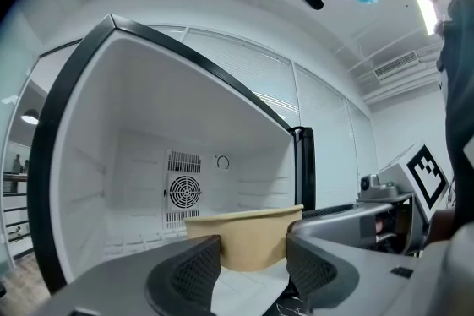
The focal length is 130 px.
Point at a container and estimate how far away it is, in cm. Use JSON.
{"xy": [244, 237], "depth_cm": 8.7}
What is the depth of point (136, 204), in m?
0.21
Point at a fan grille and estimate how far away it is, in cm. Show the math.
Pixel: (184, 188)
Edge pixels: (170, 199), (199, 184)
Size in the image = √((199 - 170)² + (199 - 184)²) = 33 px
Actual size ≈ 8.1 cm
Depth = focal length · actual size / size in the image = 130 · 8.1 / 33 = 31.9 cm
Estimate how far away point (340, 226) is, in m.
0.09
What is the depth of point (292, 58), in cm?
112.6
